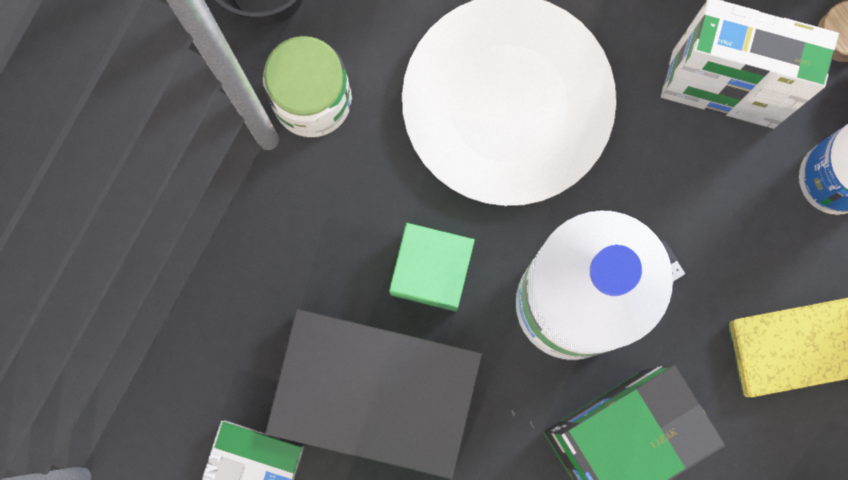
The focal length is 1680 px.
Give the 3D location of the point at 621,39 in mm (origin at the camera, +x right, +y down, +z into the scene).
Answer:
(155, -158, 1326)

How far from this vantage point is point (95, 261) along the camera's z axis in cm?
103.6

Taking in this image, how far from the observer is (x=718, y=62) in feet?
3.815

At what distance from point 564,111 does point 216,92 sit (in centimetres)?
35.5

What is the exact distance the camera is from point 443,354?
4.132 feet

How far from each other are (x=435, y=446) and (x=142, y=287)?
0.252m

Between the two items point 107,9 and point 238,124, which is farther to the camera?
point 238,124

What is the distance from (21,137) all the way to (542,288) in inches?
15.54

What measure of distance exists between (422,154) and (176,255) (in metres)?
0.205

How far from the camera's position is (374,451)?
49.30 inches

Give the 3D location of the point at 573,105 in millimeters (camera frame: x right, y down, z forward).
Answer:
(117, -105, 1314)

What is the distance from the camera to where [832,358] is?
127.2 centimetres

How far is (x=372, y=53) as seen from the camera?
1325 millimetres

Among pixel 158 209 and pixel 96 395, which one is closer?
pixel 158 209

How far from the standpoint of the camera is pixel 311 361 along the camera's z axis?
4.131 feet

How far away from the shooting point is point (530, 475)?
129.2cm

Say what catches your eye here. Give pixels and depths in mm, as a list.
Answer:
- bottle [594, 286]: 1011 mm
